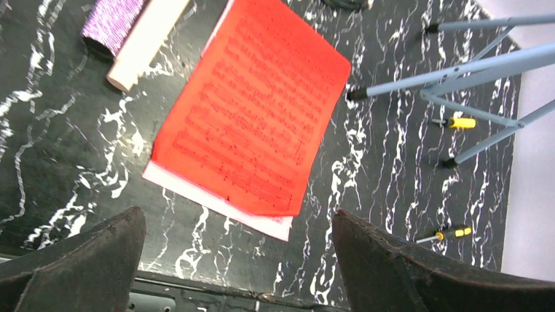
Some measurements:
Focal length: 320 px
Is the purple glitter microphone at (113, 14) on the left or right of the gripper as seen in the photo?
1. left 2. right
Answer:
1. left
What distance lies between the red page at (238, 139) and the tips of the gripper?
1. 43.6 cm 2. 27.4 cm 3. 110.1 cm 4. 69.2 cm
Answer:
2. 27.4 cm
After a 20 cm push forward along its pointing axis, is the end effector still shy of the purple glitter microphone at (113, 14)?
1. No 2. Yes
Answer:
2. Yes
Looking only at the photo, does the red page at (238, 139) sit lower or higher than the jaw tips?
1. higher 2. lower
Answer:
1. higher
